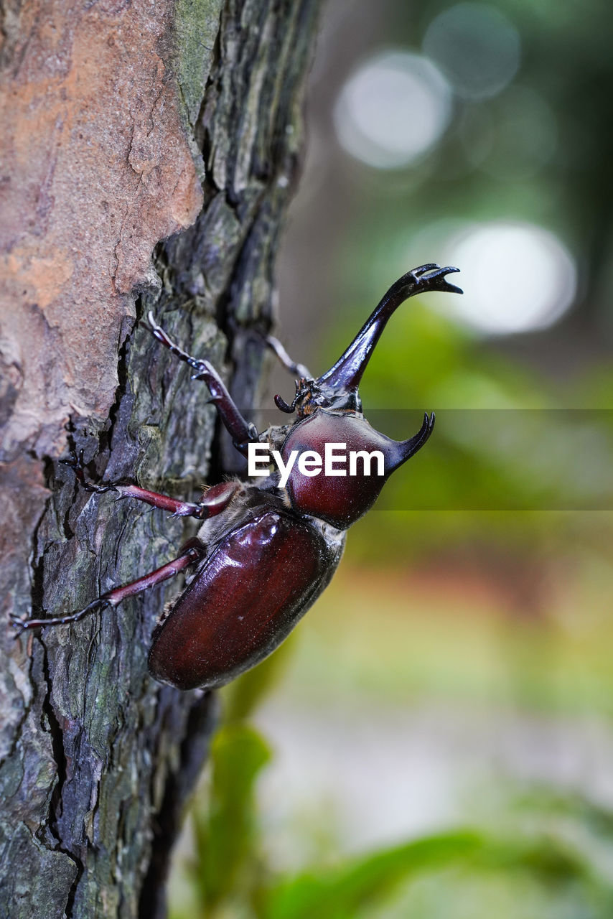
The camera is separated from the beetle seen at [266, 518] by 4.4 in.
